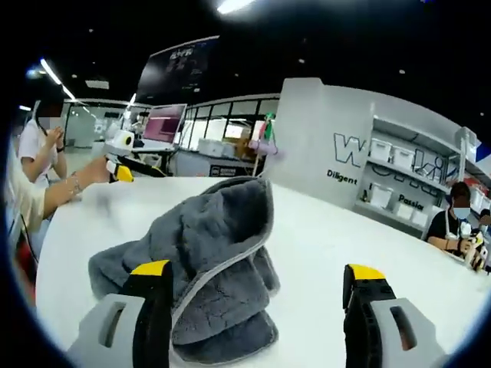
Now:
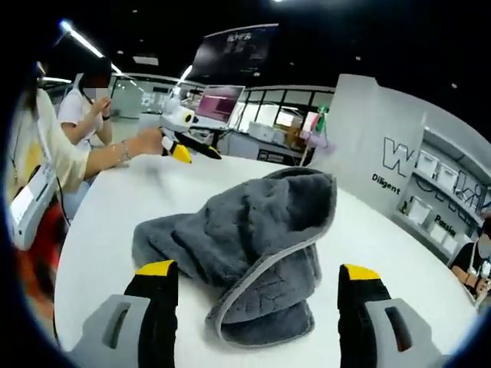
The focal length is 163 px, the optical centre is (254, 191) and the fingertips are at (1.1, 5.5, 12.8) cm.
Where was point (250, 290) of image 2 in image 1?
[193, 309]
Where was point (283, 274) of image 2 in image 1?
[226, 289]
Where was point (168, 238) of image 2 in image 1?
[118, 267]
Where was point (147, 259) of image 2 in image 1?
[102, 289]
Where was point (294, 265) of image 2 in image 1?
[239, 278]
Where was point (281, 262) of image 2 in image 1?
[220, 277]
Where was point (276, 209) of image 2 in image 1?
[212, 224]
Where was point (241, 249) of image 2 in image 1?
[183, 269]
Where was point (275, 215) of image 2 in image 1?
[212, 230]
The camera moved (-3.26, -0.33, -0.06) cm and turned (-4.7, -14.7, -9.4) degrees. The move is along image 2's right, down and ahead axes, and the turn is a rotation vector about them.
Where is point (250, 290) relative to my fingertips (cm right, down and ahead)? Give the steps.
In image 1: (193, 309)
Lens distortion: too large to triangulate
Depth by eye ≈ 12.2 cm
Right of the camera ≈ -0.3 cm
Down from the camera ≈ 8.6 cm
From the fingertips = (right, down, depth) − fingertips = (-0.3, 8.6, 12.2) − (1.1, 5.5, 12.8) = (-1.4, 3.1, -0.6) cm
Between the fingers? no
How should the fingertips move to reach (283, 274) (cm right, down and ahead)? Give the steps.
In image 1: (226, 289)
Lens distortion: too large to triangulate
Depth by eye ≈ 13.9 cm
Right of the camera ≈ 2.8 cm
Down from the camera ≈ 8.0 cm
From the fingertips = (right, down, depth) − fingertips = (2.8, 8.0, 13.9) − (1.1, 5.5, 12.8) = (1.7, 2.5, 1.1) cm
Between the fingers? no
